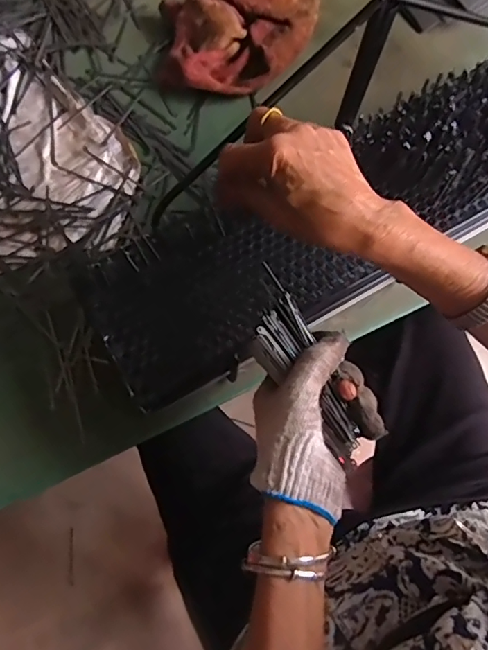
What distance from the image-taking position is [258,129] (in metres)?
0.372

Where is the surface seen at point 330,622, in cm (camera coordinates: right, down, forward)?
(6.8, 23.3, 37.3)

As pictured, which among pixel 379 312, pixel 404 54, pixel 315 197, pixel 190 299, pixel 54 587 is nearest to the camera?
pixel 315 197

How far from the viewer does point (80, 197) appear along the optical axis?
1.859 feet

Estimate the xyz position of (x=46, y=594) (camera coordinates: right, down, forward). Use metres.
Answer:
(-0.380, 0.520, 0.918)

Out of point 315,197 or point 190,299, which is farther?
point 190,299

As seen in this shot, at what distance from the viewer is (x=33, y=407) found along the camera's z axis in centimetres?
47.5

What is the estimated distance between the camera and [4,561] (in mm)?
907

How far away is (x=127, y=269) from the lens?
1.445 feet

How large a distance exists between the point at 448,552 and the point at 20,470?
1.252 ft

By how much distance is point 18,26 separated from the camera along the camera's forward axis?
0.639 m

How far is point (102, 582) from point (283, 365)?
32.92 inches

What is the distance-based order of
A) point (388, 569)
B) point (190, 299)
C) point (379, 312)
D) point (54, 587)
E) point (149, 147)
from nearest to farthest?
point (388, 569) → point (190, 299) → point (379, 312) → point (149, 147) → point (54, 587)

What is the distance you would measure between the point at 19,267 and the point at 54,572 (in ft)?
2.275

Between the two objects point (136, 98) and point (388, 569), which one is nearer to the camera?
point (388, 569)

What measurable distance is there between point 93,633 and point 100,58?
0.991 m

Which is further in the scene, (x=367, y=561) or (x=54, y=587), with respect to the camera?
(x=54, y=587)

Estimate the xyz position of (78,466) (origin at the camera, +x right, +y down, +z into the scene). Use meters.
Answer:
(-0.157, 0.135, 0.456)

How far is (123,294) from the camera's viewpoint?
0.435 m

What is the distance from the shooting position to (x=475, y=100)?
1.523 feet

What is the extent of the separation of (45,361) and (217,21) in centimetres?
45.9

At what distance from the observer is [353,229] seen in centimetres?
33.2

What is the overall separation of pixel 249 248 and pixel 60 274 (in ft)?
0.713
